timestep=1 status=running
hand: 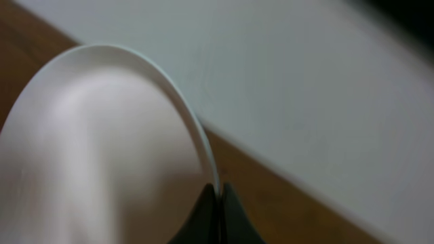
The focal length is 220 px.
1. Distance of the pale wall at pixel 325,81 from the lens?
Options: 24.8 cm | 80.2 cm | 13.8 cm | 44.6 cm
44.6 cm
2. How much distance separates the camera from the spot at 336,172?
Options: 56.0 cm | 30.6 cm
56.0 cm
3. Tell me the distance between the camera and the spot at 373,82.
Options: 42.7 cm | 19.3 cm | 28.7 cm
42.7 cm
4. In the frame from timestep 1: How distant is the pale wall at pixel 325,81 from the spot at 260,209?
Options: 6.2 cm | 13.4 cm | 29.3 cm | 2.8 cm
29.3 cm
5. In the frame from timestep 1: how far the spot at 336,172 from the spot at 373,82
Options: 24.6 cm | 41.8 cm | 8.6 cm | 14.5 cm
24.6 cm
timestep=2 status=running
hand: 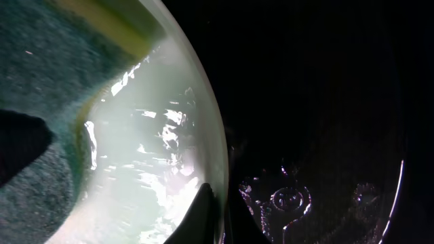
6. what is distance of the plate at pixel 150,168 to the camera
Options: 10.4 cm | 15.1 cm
10.4 cm
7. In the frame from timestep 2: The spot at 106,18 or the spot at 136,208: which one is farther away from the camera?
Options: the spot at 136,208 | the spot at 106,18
the spot at 136,208
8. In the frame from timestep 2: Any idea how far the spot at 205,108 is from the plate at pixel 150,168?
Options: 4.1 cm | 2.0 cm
4.1 cm
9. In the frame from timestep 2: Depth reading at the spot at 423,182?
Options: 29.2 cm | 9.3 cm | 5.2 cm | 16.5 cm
9.3 cm
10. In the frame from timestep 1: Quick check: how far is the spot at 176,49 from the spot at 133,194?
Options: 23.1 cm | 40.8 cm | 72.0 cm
40.8 cm
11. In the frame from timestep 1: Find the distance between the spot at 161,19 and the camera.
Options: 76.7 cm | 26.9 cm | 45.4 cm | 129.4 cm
45.4 cm
